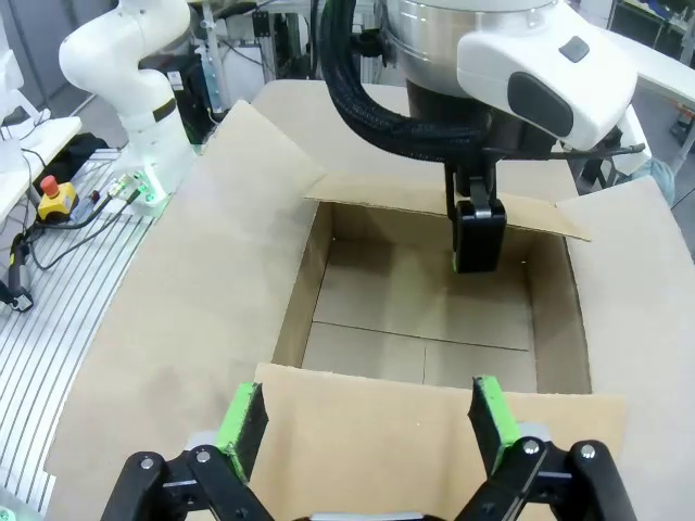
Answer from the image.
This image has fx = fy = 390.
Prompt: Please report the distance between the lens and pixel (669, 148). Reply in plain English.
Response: The distance from the camera to pixel (669, 148) is 2124 millimetres.

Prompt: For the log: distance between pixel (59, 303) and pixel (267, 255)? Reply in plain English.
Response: A straight line from pixel (59, 303) to pixel (267, 255) would be 544 millimetres long.

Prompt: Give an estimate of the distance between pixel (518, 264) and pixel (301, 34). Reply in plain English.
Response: Pixel (301, 34) lies at a distance from pixel (518, 264) of about 2188 millimetres.

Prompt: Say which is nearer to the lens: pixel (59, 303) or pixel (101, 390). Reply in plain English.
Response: Of the two, pixel (59, 303) and pixel (101, 390), the one nearest the camera is pixel (101, 390).

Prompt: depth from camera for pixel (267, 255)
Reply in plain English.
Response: Seen from the camera, pixel (267, 255) lies at a depth of 307 millimetres.

